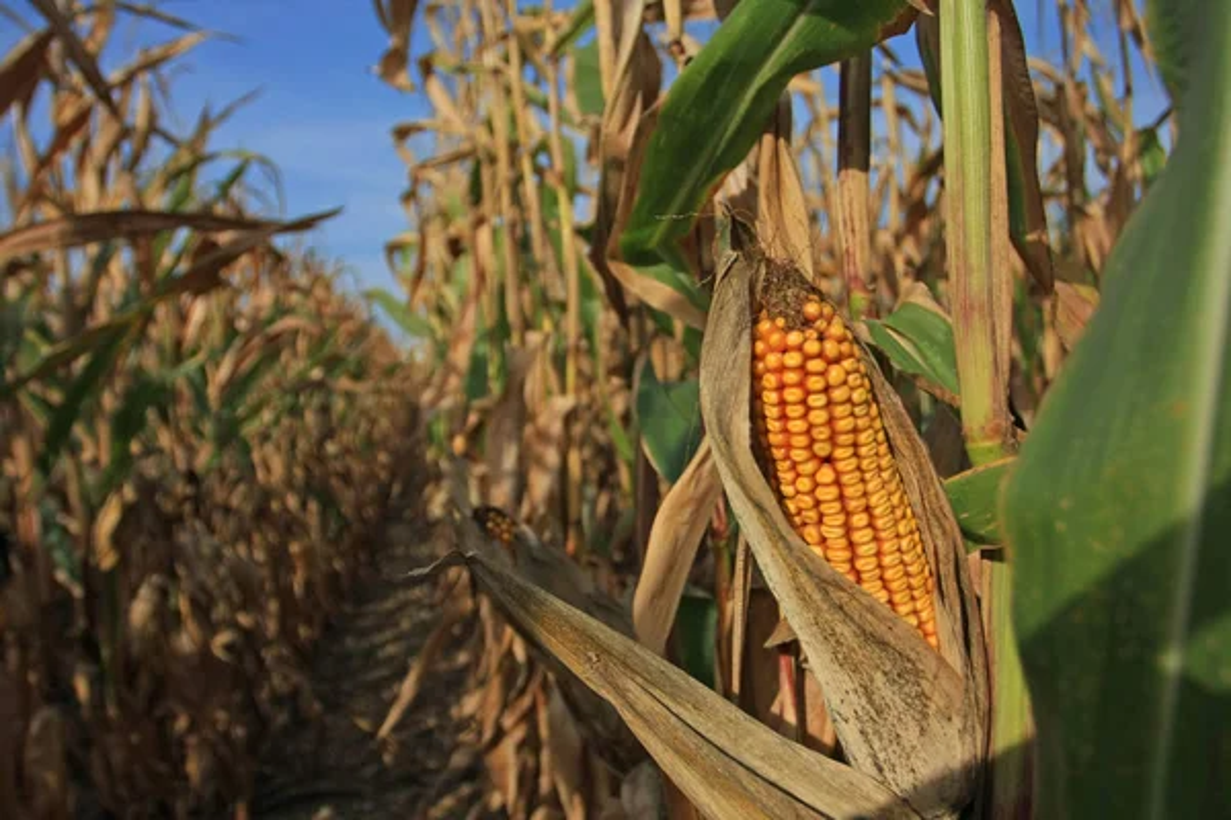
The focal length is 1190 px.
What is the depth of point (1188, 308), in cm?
30.4
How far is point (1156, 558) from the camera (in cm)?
30.4
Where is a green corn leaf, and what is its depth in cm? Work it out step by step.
Location: (667, 421)
Edge pixels: (647, 359), (678, 478)
Span in the image = sqrt((678 - 647)**2 + (478 - 359)**2) = 123 px
True span ~ 7.1 cm
Depth = focal length * true span / span in the image = 1190 * 7.1 / 123 = 68.7 cm
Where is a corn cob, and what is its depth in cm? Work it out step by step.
Location: (836, 449)
Edge pixels: (766, 281), (934, 646)
Span in the image = sqrt((934 - 766)**2 + (646 - 281)**2) = 402 px
True span ~ 15.2 cm
Depth = focal length * true span / span in the image = 1190 * 15.2 / 402 = 45.0 cm
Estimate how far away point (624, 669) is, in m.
0.448
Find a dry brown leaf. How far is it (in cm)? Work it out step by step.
Location: (673, 550)
Edge pixels: (643, 644), (708, 443)
Span in the image = sqrt((708 - 643)**2 + (644 - 443)**2) = 211 px
True span ~ 10.2 cm
Depth = focal length * true span / span in the image = 1190 * 10.2 / 211 = 57.5 cm
